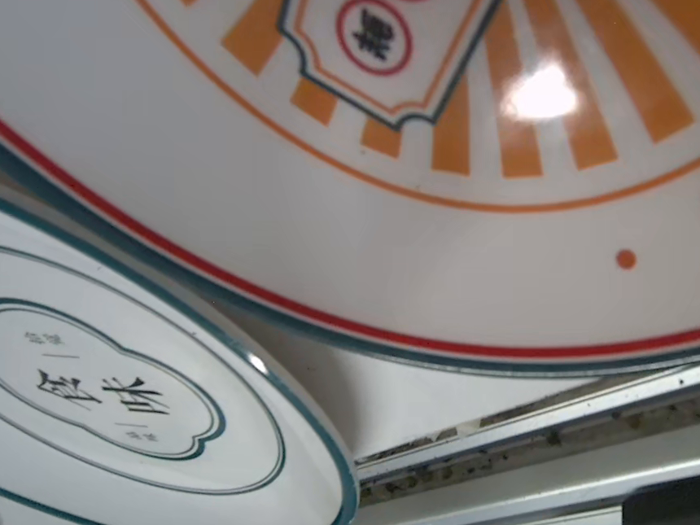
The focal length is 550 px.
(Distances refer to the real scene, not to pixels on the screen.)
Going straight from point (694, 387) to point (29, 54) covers 6.2 inches.
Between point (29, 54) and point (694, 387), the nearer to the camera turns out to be point (29, 54).
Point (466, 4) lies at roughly 3.0 inches from the camera.
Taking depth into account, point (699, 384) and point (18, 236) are 6.7 inches apart.
